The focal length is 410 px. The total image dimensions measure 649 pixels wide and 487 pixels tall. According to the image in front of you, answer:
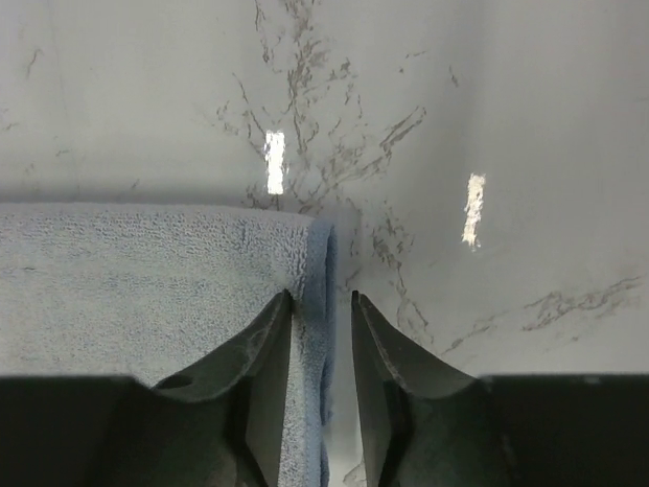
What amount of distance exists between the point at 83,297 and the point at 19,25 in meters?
0.11

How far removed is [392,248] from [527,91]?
0.07 m

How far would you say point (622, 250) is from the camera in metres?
0.13

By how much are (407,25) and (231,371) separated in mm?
115

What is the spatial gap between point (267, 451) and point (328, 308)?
7.7 cm

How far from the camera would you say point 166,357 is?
18.1cm

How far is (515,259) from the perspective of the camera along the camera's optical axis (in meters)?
0.14

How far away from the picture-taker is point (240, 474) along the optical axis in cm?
6.7

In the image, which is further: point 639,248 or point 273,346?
point 639,248

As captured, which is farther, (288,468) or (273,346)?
(288,468)

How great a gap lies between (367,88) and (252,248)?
0.07 metres

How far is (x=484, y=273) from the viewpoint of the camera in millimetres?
147

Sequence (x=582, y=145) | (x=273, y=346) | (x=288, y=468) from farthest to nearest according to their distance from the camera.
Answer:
(x=288, y=468)
(x=582, y=145)
(x=273, y=346)

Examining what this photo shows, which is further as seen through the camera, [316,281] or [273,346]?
[316,281]

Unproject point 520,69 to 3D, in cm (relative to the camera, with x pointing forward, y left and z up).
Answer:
(12.5, -6.1, 5.4)

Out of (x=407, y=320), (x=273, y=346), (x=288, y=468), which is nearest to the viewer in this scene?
(x=273, y=346)

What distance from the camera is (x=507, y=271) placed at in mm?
145

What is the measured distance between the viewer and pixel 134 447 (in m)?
0.04

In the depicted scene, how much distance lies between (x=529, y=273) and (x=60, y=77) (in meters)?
0.20

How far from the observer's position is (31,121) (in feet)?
0.56

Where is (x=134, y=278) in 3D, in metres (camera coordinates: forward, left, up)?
(0.172, 0.080, -0.015)

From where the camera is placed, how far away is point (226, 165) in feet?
0.52

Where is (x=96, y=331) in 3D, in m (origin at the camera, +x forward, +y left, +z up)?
(0.184, 0.104, -0.040)
